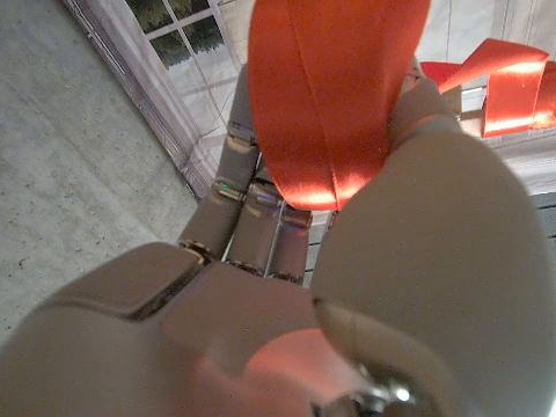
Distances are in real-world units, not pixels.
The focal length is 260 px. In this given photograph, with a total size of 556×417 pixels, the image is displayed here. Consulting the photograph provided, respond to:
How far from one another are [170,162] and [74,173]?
0.998ft

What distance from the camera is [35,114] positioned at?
1.829ft

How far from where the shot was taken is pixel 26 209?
517 mm

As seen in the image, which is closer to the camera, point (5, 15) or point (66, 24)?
point (5, 15)

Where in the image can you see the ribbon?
[328, 104]

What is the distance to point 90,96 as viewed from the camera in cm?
67.1

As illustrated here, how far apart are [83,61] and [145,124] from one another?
0.179m

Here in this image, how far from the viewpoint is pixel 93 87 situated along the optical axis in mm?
680

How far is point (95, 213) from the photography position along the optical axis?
0.630 metres

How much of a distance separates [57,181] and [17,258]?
0.493ft

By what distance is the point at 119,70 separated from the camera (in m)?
0.675

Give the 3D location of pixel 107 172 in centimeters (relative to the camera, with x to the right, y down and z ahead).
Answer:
(-40.0, -7.8, 67.3)

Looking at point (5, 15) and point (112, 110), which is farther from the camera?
point (112, 110)

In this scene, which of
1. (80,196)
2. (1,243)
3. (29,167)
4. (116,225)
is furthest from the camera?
(116,225)

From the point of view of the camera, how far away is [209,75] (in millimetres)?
647

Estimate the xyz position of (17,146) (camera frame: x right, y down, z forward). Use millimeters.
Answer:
(-455, -100, 522)

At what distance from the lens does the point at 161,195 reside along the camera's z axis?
82.6cm

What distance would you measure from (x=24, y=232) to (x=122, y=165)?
0.255 metres
